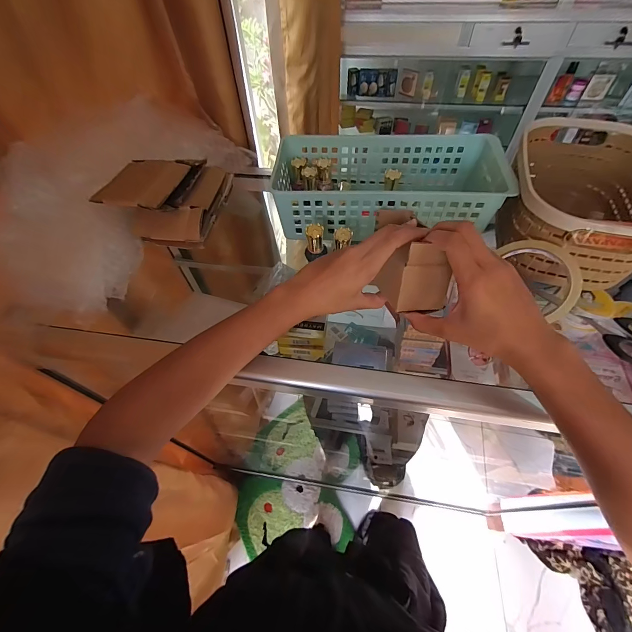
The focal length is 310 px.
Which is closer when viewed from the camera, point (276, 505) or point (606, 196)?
point (606, 196)

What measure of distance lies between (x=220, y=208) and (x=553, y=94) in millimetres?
1755

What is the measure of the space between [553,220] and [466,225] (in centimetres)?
13.0

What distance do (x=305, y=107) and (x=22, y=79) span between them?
2.590 ft

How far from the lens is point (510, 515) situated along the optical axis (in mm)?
964

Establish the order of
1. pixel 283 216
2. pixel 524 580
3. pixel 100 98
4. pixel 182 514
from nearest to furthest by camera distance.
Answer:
pixel 283 216, pixel 100 98, pixel 182 514, pixel 524 580

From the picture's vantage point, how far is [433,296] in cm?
30.8

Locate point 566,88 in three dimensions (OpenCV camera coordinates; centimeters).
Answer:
(111.1, -100.6, 137.4)

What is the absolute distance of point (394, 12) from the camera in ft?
4.480

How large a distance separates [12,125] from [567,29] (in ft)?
5.922

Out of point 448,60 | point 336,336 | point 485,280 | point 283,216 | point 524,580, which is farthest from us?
point 448,60

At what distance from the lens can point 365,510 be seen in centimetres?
111.3

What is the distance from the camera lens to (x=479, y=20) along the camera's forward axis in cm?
121.2

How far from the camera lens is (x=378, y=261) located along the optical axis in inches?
11.68

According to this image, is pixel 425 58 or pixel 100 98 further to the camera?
pixel 425 58

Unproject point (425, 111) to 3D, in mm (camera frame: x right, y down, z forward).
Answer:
(538, -1008, 1527)

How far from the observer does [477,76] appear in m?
1.395

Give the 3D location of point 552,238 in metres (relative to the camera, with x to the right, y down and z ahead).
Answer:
(0.252, -0.083, 0.331)

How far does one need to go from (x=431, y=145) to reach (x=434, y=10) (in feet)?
4.667

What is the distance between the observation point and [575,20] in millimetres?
1186

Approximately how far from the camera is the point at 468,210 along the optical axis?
37.8 centimetres

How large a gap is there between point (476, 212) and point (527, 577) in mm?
1243

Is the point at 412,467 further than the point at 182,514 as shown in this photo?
Yes
